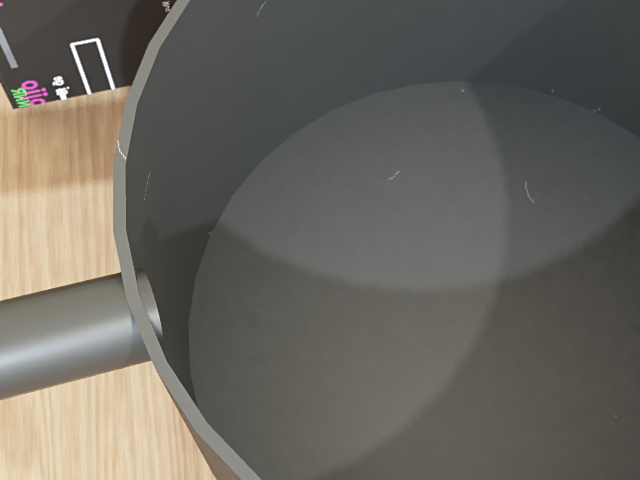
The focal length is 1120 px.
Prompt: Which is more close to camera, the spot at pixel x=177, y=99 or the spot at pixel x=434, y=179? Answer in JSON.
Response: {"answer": "spot at pixel x=177, y=99"}

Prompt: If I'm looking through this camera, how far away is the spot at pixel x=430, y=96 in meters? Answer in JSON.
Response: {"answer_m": 0.402}

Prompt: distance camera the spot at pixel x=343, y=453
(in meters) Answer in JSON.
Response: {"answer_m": 0.349}

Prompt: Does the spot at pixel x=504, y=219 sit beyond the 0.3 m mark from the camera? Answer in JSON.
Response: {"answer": true}

